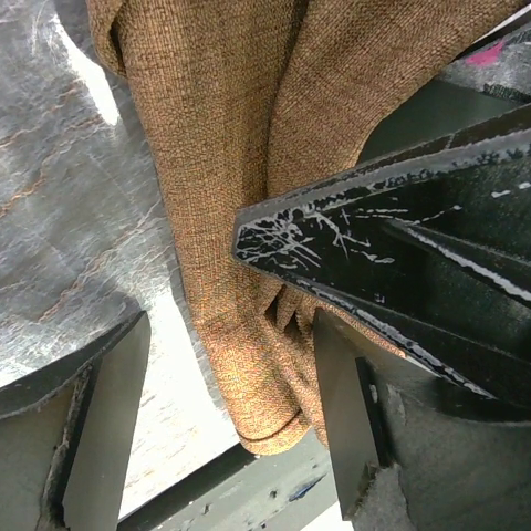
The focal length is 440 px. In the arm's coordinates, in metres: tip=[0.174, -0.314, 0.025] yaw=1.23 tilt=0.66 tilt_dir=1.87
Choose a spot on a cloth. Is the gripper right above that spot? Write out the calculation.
Cloth: pixel (261, 96)
Going straight down, the gripper lands at: (221, 314)
Offset right in the picture ≈ 0.012 m
Offset up in the picture ≈ 0.072 m
Picture right, in the arm's axes = (cos(yaw), sin(yaw)) = (cos(1.23), sin(1.23)) = (0.334, 0.942)
Picture up, in the arm's axes = (-sin(yaw), cos(yaw)) = (-0.942, 0.334)
Move = offset right × picture right + offset up × picture up = 0.012 × (0.334, 0.942) + 0.072 × (-0.942, 0.334) = (-0.064, 0.035) m
Target = tip + move = (0.174, -0.314) + (-0.064, 0.035) = (0.110, -0.279) m
Distance to move = √((-0.064)² + 0.035²) = 0.073 m
Lined up (within 0.02 m)? 0.073 ≥ 0.02, so no
